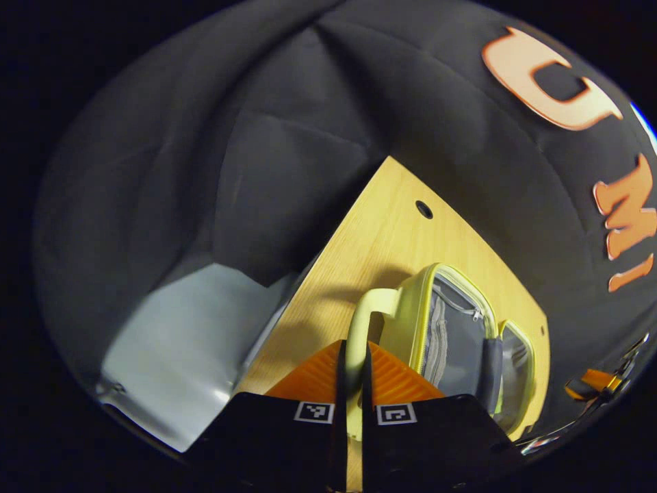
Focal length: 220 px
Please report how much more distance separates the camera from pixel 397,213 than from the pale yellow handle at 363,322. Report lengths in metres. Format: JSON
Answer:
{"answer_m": 0.252}
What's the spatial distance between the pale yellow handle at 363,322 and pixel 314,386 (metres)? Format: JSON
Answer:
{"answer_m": 0.067}
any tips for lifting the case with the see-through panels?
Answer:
Lift by the handle, keep it level
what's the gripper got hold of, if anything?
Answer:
a pale yellow handle
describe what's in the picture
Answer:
A gripper with orange fingers is at a yellow case with clear mesh-like windows on a light wood surface, with dark fabric behind and orange-edged letters at the upper right.
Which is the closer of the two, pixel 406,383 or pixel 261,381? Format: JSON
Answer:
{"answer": "pixel 406,383"}
